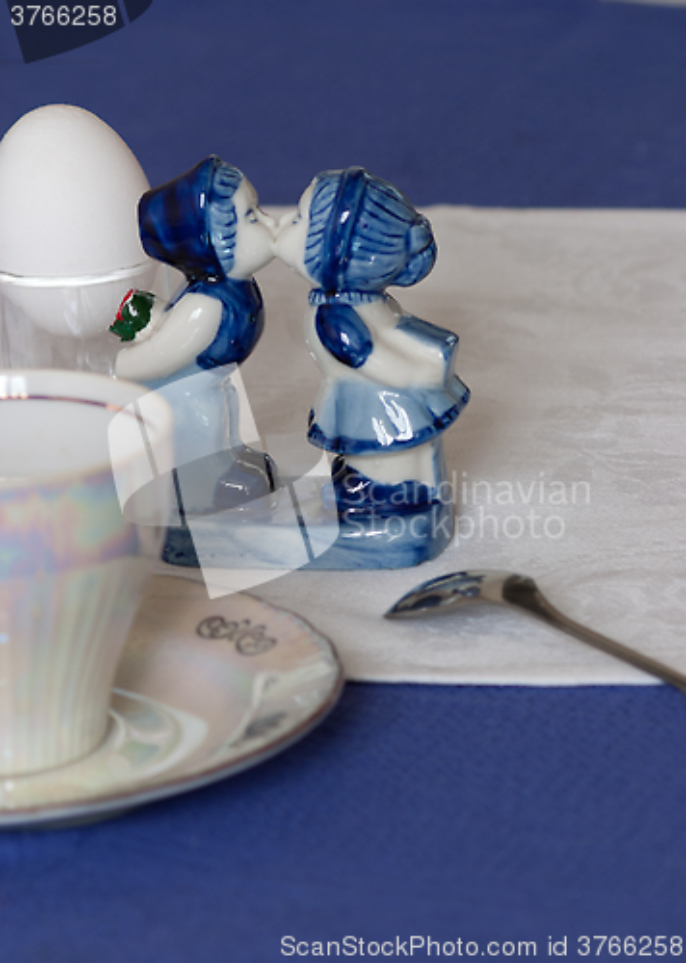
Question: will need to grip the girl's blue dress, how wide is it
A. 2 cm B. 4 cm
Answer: B

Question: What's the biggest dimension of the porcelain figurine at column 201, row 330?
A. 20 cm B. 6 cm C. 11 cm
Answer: C

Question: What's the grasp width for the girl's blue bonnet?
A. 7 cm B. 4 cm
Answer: B

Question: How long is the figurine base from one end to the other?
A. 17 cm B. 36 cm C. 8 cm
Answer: C

